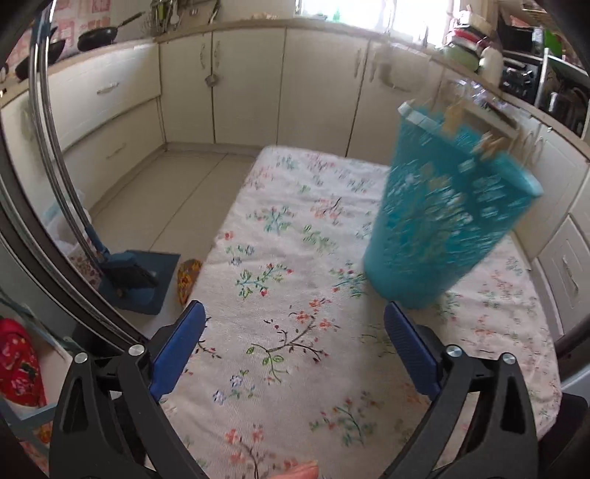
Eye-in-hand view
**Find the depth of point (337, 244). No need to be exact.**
24 cm

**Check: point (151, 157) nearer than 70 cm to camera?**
no

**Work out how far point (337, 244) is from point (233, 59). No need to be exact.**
109 cm

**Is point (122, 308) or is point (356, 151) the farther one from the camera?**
point (356, 151)

